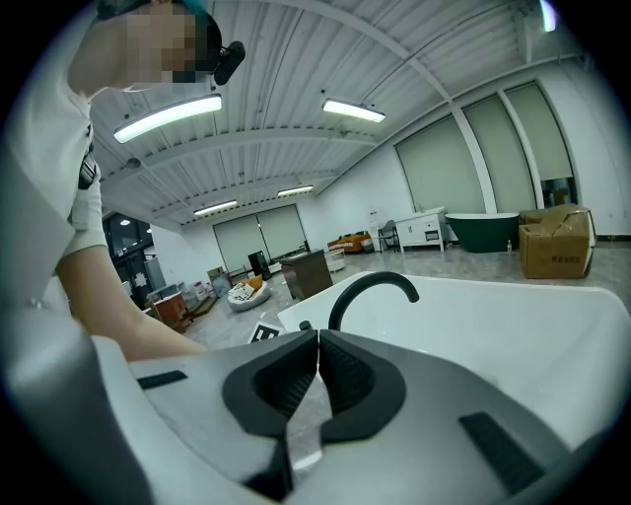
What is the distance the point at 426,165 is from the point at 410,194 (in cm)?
77.0

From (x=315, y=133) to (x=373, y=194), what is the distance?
2391 mm

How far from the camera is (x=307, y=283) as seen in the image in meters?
1.91

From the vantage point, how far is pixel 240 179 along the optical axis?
10.335 feet

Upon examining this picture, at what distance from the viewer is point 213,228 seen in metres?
4.21

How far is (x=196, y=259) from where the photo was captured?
13.127 feet

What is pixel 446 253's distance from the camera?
7.275ft

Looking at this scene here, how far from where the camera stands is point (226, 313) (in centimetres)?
275.1

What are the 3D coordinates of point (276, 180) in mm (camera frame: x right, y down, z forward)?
(-1165, -2088, 3828)

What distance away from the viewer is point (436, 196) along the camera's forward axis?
259.3 centimetres

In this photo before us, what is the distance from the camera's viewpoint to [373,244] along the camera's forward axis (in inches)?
165.10

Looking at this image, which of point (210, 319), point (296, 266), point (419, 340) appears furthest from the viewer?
point (210, 319)

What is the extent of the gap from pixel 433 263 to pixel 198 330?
4.31 meters

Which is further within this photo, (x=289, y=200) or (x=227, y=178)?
(x=289, y=200)

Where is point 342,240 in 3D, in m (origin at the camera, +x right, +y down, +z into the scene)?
(0.859, -0.508, 5.173)

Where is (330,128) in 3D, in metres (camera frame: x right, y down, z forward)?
(0.246, -2.469, 2.403)

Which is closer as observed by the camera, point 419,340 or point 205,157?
point 419,340

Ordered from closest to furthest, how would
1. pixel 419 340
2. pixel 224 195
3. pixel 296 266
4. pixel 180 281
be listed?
pixel 419 340
pixel 296 266
pixel 224 195
pixel 180 281

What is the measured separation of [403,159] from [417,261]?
2445mm

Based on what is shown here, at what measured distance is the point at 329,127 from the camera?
2360 millimetres

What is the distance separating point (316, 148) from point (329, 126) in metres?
0.69

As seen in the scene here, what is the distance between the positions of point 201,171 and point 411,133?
4447 millimetres

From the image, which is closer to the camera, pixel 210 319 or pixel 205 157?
pixel 205 157
